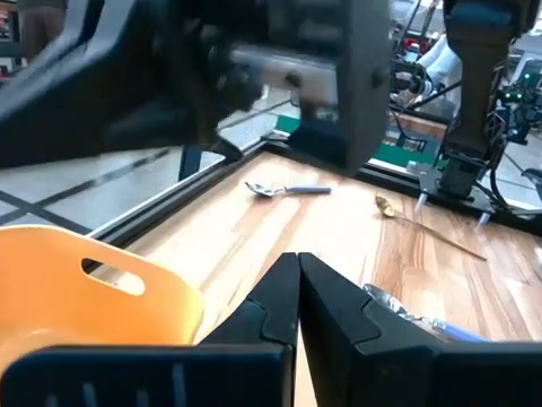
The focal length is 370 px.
Q: Could you estimate how far the spot at (35, 295) is from the camera?
A: 9.6 inches
Q: depth of the bin at (26, 294)
A: 9.5 inches
Q: Give me the depth of the spot at (313, 301).
A: 3.2 inches
Q: depth from camera for the spot at (349, 315)
A: 2.6 inches
Q: Give me the depth of the spot at (85, 293).
A: 9.6 inches
